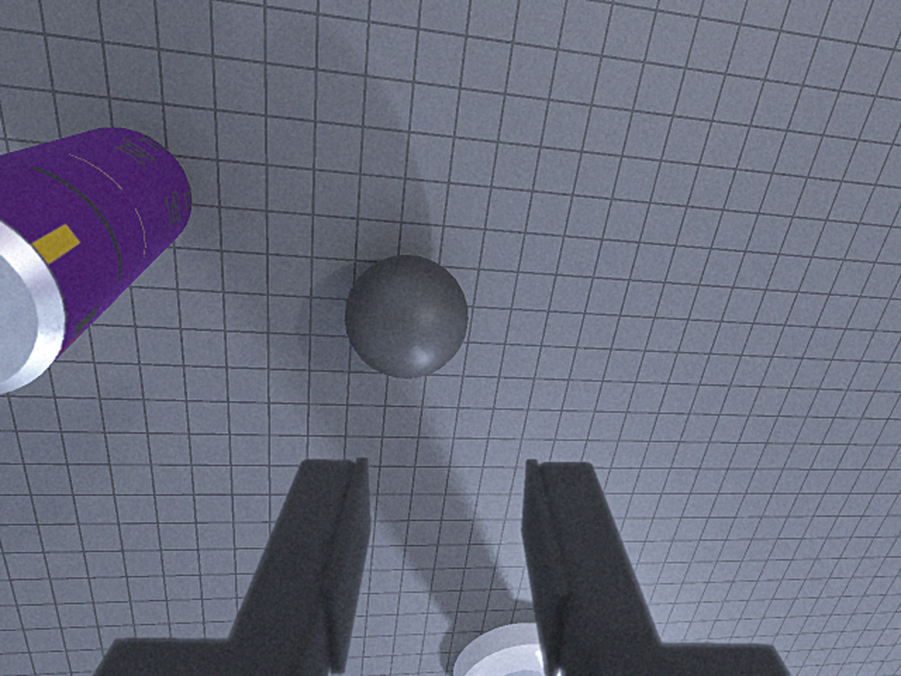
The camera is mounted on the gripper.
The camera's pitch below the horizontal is 63°.
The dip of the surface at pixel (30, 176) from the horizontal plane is 90°.
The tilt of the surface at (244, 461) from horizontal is 0°.
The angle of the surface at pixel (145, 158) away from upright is 0°.
